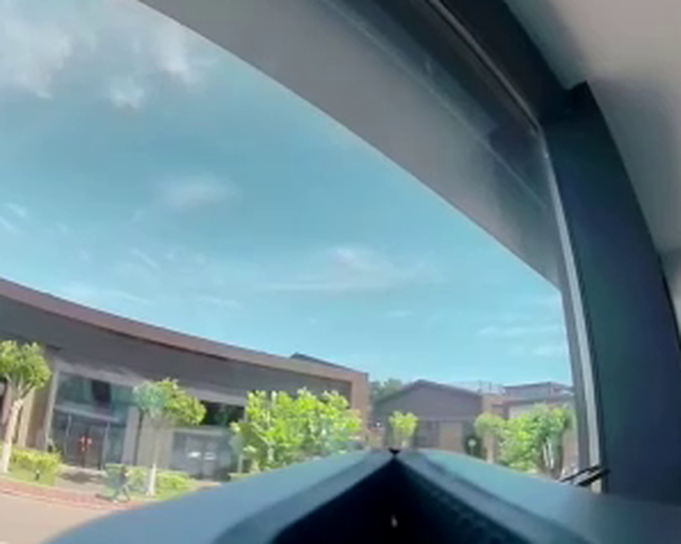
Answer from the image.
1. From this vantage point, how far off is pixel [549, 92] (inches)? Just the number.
21.2
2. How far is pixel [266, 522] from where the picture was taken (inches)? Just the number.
2.5
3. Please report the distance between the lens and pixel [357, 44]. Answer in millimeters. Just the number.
512
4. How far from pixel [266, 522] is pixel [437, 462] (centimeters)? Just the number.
5.1
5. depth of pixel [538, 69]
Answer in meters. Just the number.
0.512
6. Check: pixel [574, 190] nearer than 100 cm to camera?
yes
